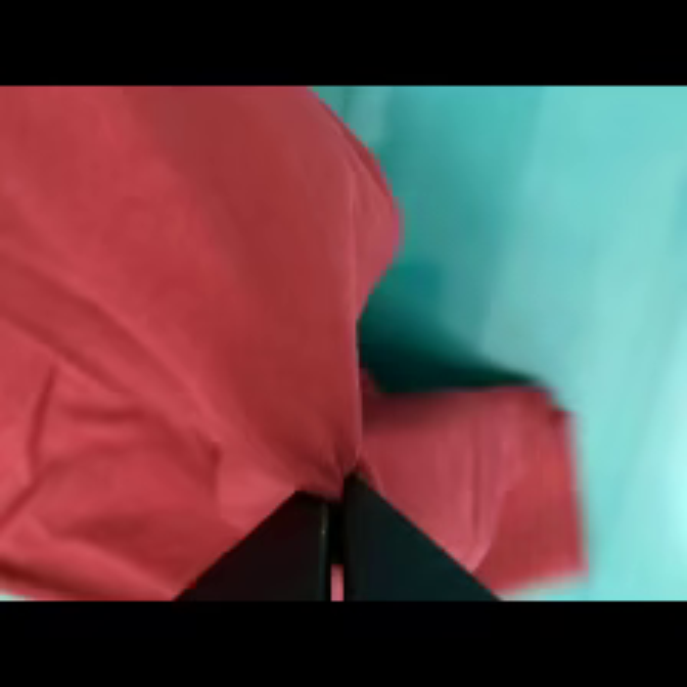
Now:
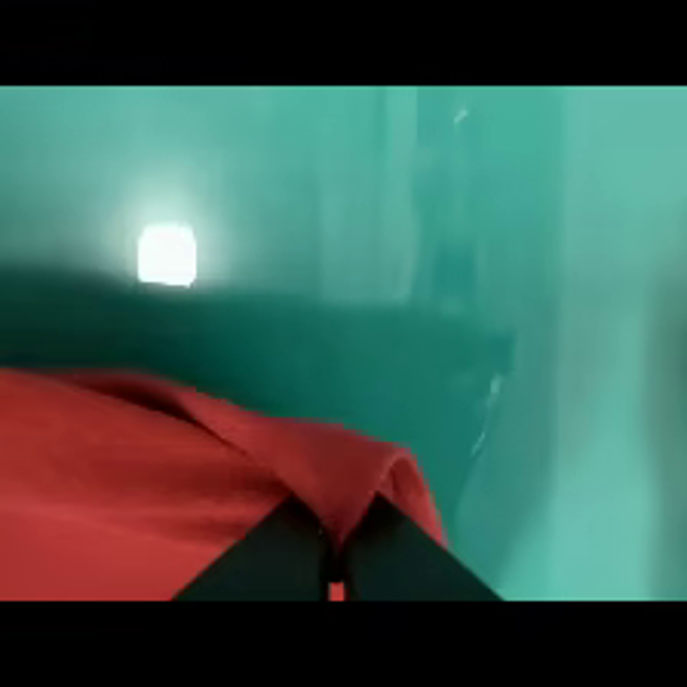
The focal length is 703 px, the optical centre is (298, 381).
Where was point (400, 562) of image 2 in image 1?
on the gripper
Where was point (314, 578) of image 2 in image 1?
on the gripper
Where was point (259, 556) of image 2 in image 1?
on the gripper
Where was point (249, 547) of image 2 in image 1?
on the gripper
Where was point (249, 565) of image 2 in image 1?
on the gripper
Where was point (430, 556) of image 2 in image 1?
on the gripper
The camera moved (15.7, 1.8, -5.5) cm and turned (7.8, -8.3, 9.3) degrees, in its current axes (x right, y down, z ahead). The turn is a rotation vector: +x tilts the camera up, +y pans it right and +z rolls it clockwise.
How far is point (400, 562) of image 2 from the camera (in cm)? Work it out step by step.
Same point in image 1: it moves with the camera, so can't triangulate
Depth by eye ≈ 11.9 cm
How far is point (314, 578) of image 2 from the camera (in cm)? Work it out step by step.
Same point in image 1: it moves with the camera, so can't triangulate
Depth by eye ≈ 11.5 cm
